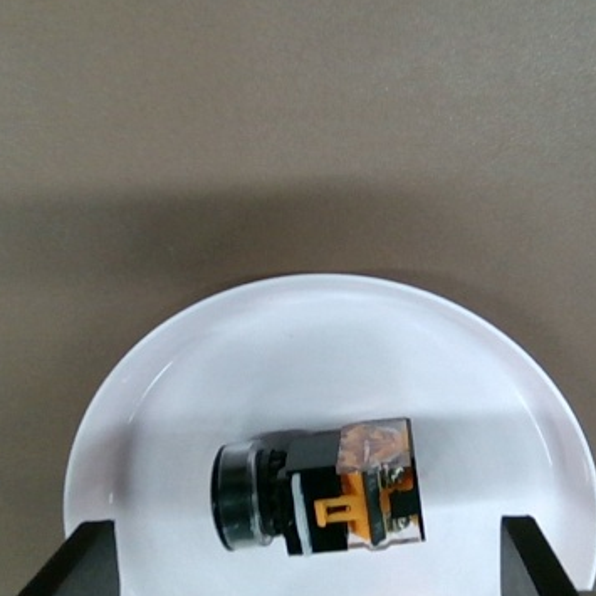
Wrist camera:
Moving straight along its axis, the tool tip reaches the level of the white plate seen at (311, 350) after 6.3 cm.
